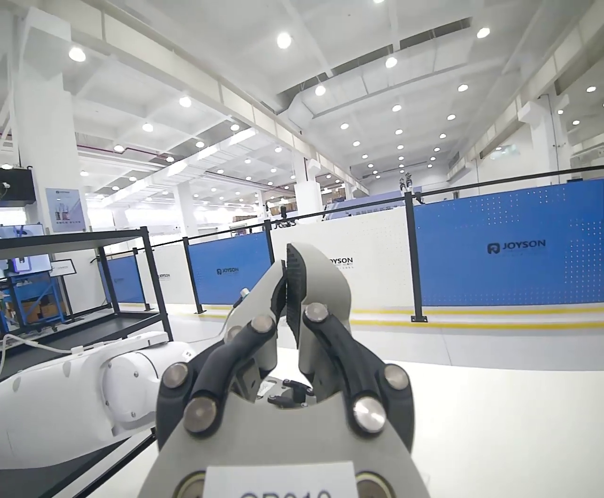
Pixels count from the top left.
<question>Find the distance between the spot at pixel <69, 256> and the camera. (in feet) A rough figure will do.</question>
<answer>About 11 feet.</answer>
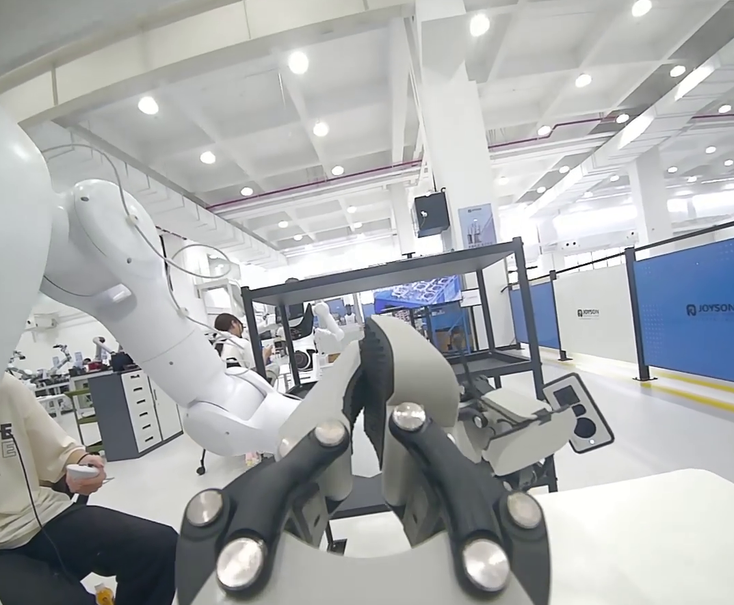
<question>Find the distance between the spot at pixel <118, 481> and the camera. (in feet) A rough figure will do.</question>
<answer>About 8 feet.</answer>
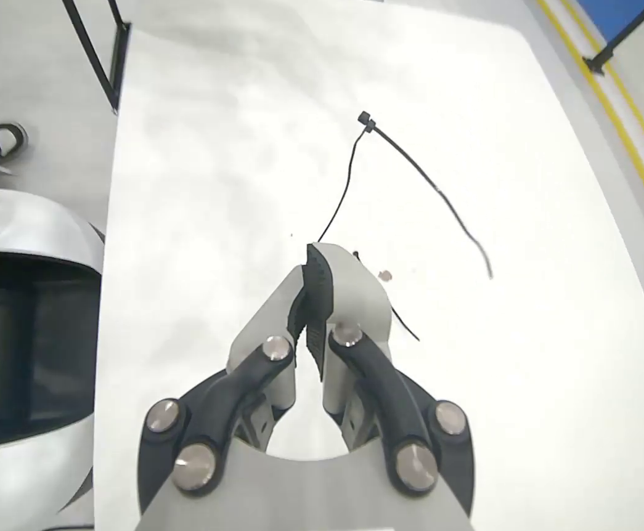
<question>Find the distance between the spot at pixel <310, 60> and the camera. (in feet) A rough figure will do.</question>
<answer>About 1 foot.</answer>
